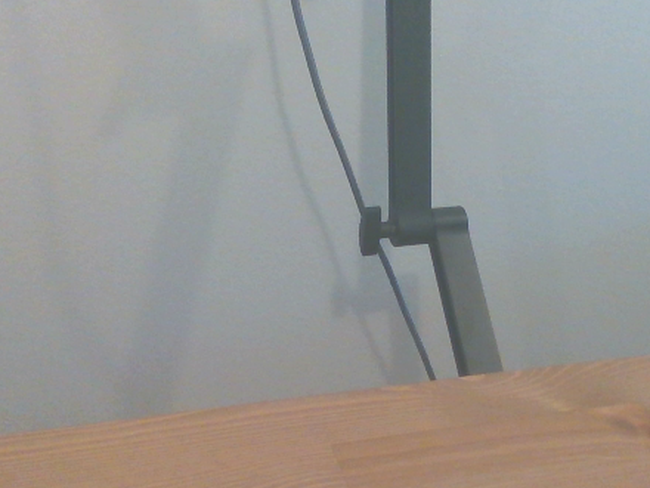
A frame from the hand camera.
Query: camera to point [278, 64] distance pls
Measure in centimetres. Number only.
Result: 67.9
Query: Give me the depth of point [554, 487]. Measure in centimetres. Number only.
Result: 42.9
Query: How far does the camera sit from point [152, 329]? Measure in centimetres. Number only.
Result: 75.5
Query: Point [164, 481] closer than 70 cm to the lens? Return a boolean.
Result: True
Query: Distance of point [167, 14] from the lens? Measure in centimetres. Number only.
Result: 64.3
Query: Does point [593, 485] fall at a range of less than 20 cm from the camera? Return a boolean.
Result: False
